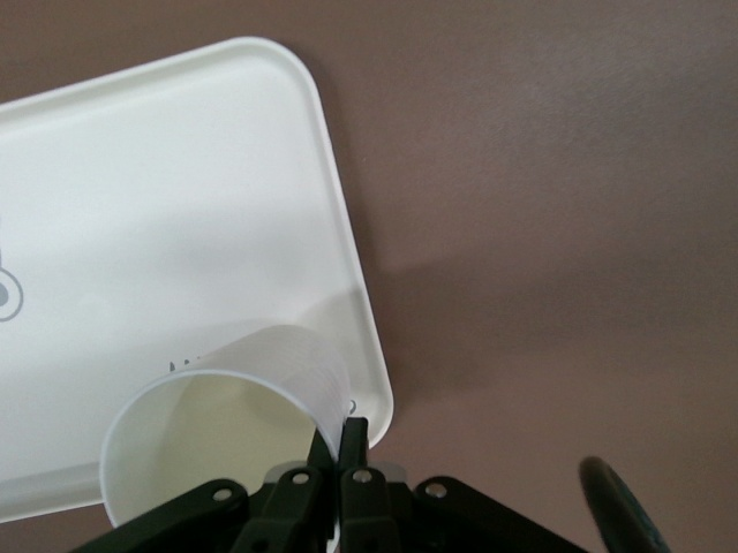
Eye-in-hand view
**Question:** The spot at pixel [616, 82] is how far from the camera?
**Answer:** In this image, the depth of the spot at pixel [616, 82] is roughly 213 mm.

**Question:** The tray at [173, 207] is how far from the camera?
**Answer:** In this image, the depth of the tray at [173, 207] is roughly 233 mm.

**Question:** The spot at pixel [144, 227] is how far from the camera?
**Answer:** In this image, the depth of the spot at pixel [144, 227] is roughly 236 mm.

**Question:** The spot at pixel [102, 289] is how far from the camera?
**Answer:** In this image, the depth of the spot at pixel [102, 289] is roughly 245 mm.

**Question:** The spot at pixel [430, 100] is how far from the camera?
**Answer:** In this image, the depth of the spot at pixel [430, 100] is roughly 218 mm.

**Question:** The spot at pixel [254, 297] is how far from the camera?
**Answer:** In this image, the depth of the spot at pixel [254, 297] is roughly 241 mm.

